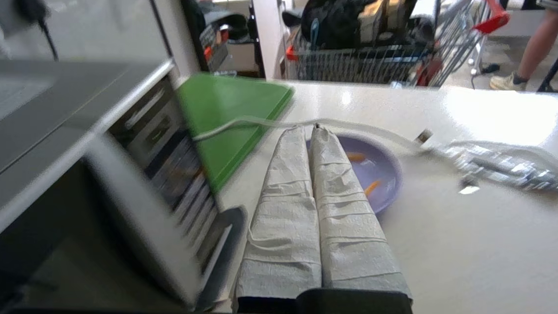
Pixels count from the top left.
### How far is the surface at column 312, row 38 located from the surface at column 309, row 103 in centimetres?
Around 57.6 cm

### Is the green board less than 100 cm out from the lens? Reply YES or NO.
YES

